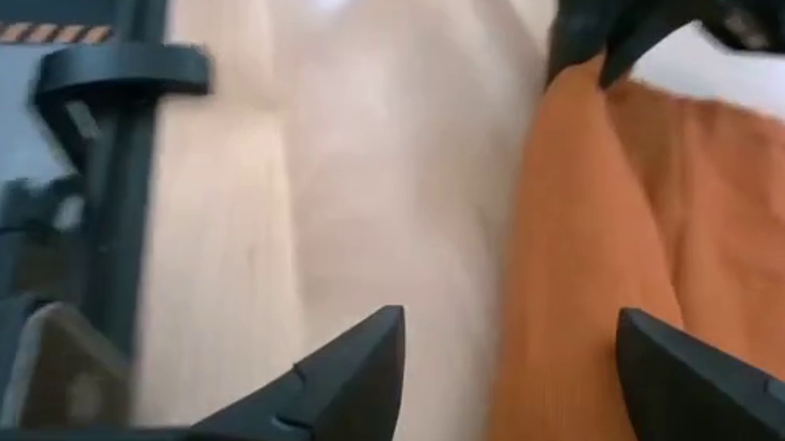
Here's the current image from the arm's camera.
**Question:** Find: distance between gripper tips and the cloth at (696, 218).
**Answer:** 13.3 cm, roughly.

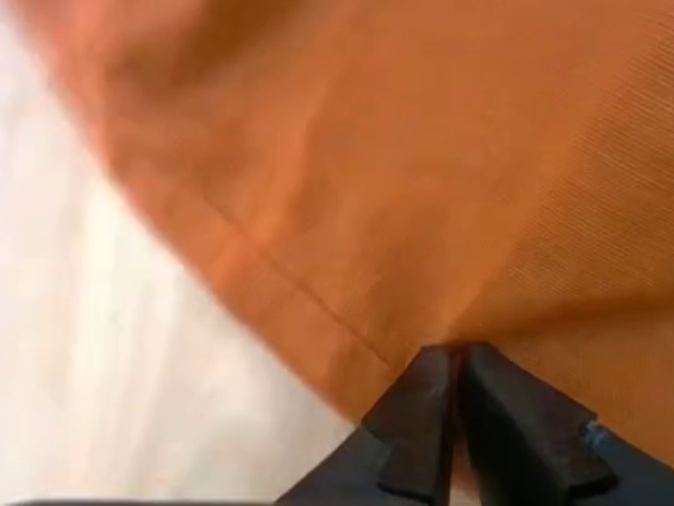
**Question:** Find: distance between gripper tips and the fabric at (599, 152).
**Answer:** 4.7 cm, roughly.

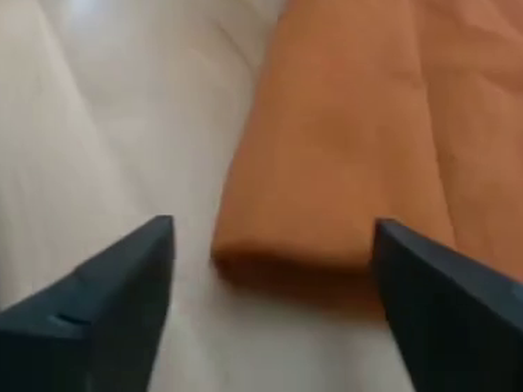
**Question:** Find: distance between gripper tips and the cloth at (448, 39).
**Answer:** 15.3 cm, roughly.

